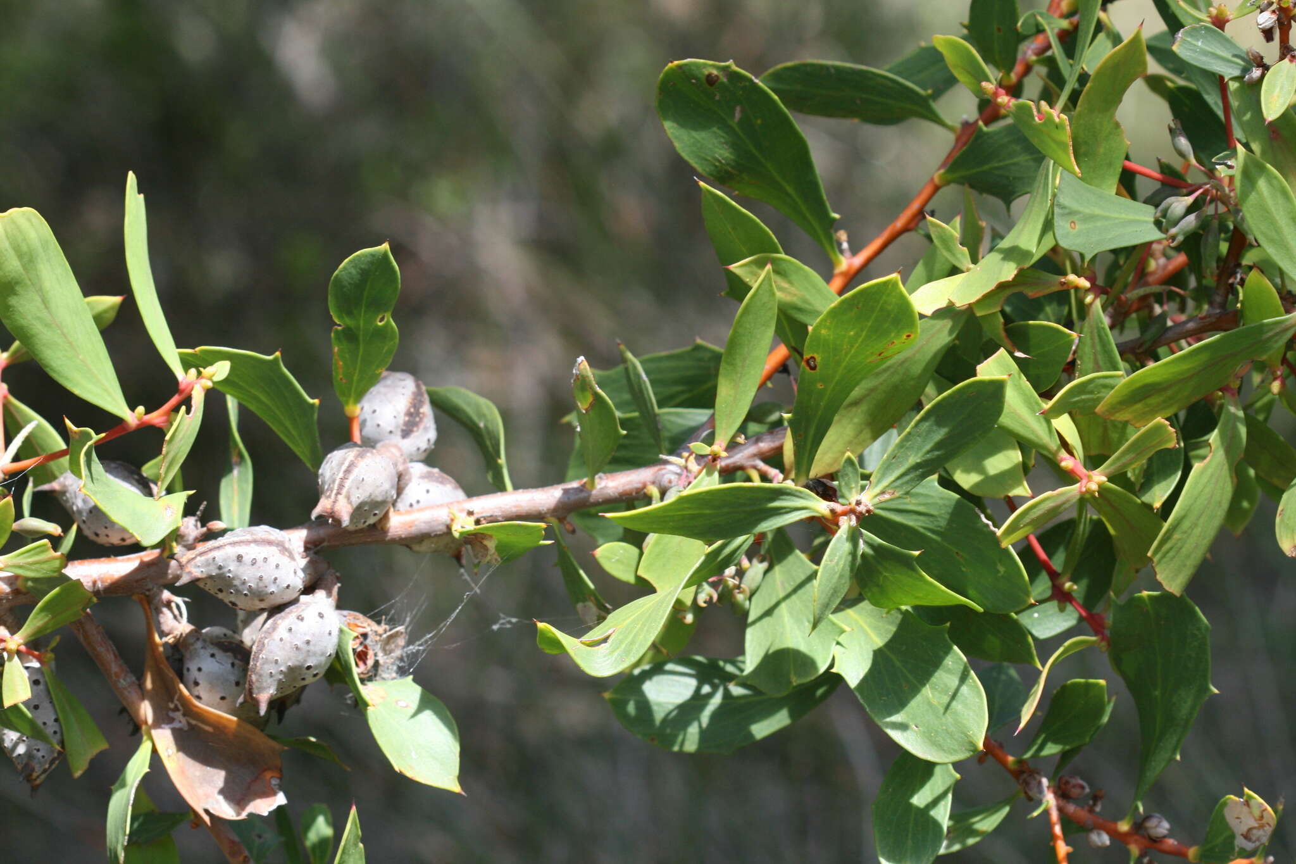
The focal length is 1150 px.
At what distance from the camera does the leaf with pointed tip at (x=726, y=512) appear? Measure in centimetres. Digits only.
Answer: 18.5
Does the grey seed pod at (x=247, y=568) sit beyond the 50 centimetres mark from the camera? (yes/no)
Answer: No
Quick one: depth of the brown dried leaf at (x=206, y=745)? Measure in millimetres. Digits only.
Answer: 222
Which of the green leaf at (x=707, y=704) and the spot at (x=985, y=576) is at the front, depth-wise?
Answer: spot at (x=985, y=576)
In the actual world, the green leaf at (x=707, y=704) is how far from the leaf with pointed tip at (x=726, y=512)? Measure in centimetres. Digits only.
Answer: 7.8
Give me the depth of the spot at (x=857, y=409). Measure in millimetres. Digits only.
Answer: 206
